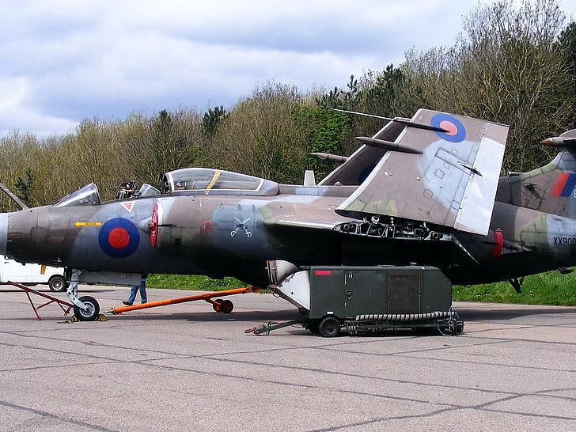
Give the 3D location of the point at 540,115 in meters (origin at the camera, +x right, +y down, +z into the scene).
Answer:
(10.59, -4.23, 33.46)

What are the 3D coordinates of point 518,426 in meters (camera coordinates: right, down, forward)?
(1.87, 1.71, 6.51)

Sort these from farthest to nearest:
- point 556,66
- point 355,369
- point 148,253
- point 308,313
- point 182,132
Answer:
point 182,132 > point 556,66 > point 148,253 > point 308,313 > point 355,369

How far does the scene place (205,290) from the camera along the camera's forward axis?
27660 millimetres

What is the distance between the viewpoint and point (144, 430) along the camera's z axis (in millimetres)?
6404

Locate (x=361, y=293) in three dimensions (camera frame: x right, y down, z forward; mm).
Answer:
(1208, 1286, 13313)

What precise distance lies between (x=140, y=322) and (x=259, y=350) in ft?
17.0

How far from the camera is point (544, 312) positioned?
18824 millimetres

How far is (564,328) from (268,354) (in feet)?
21.4

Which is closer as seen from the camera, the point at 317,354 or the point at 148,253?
the point at 317,354

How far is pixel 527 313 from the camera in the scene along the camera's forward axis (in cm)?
1833

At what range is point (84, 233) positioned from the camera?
15.4 meters

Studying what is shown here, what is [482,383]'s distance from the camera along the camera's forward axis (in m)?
8.66

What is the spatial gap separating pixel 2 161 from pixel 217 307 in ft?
193

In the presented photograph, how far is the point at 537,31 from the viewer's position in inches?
1336

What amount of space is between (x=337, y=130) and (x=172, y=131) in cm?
951

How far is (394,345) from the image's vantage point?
40.4 feet

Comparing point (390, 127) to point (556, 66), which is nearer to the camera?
point (390, 127)

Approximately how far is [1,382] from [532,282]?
1733 centimetres

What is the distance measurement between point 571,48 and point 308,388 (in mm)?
35895

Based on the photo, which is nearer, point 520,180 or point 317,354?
point 317,354

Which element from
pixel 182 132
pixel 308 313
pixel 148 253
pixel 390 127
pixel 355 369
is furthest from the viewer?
pixel 182 132

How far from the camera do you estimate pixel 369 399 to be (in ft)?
25.4
